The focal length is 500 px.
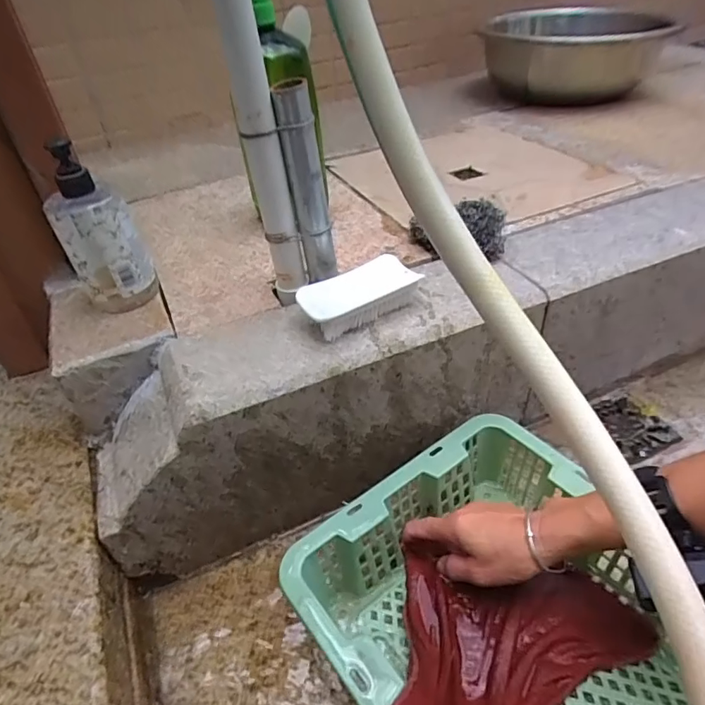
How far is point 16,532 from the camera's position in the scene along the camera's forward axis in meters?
0.44

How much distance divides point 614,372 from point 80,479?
24.68 inches

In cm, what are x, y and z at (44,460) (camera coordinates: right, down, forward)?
(-30.8, 10.7, 50.0)

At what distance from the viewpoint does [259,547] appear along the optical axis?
0.53 metres

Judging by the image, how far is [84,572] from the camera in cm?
40.9

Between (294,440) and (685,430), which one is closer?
(294,440)

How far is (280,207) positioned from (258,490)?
0.27 m

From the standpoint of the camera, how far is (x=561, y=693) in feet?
1.35

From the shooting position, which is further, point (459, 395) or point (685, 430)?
point (685, 430)

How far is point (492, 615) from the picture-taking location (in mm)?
460

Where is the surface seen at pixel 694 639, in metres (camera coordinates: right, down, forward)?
(0.127, 0.106, 0.186)

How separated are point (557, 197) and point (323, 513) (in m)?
0.50

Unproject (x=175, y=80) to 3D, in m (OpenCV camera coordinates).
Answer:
(-0.319, -0.490, 0.900)

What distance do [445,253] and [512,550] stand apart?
29.4 centimetres

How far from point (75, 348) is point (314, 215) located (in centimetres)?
26.5

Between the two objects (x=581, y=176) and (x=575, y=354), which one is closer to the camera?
(x=575, y=354)

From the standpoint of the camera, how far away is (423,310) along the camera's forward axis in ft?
1.63

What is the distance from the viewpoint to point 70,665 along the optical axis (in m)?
0.36

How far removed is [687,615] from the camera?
0.19 m

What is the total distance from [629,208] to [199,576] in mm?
661

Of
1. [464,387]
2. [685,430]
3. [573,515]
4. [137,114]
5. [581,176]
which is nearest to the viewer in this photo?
[573,515]

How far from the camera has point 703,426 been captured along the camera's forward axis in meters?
0.61

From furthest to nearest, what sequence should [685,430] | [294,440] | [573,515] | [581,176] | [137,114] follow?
[137,114] > [581,176] > [685,430] > [294,440] > [573,515]
